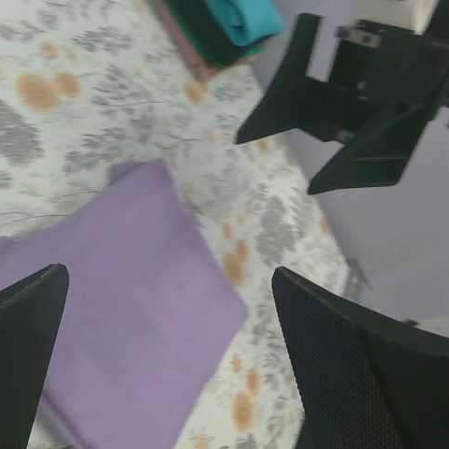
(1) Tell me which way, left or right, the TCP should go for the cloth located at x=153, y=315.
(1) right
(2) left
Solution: 2
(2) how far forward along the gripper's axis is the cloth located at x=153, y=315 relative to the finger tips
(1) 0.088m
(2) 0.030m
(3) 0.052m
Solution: 1
